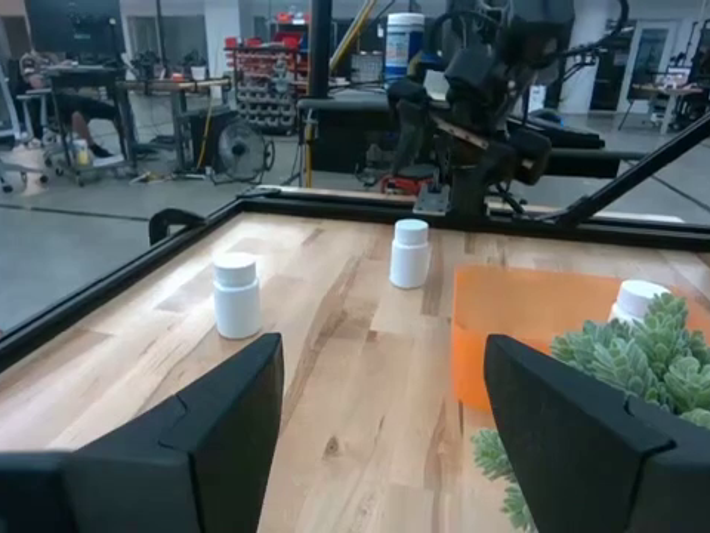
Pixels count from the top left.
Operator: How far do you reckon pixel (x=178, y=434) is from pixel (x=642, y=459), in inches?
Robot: 2.3 inches
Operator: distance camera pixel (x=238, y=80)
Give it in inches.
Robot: 137.9 inches
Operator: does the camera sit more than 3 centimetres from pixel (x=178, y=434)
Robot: Yes
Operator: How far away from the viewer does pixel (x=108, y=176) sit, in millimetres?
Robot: 3555 millimetres
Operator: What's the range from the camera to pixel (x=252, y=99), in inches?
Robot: 140.0 inches
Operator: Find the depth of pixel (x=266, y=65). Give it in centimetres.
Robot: 344.6 centimetres
